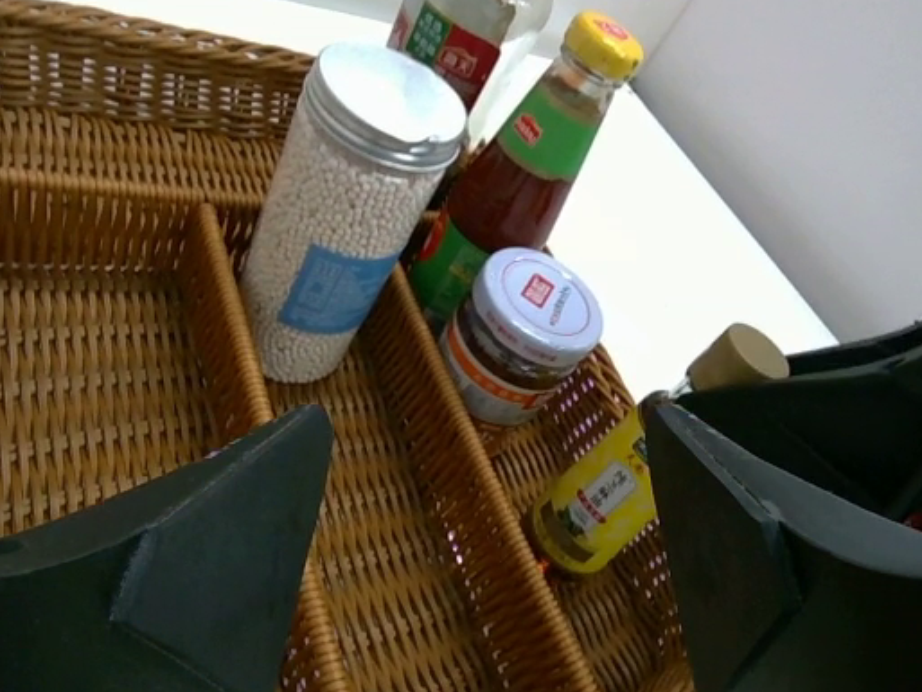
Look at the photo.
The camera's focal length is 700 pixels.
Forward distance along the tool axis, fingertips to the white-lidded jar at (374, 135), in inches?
Around 4.8 inches to go.
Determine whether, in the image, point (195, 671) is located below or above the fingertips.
Point (195, 671) appears below the fingertips in the image.
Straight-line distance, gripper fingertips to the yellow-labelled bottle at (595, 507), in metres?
Close to 0.150 metres.
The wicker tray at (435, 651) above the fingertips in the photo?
No.
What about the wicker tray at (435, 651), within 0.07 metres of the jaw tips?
No
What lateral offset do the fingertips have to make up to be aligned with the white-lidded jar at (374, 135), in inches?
About 1.6 inches to the left, I think.
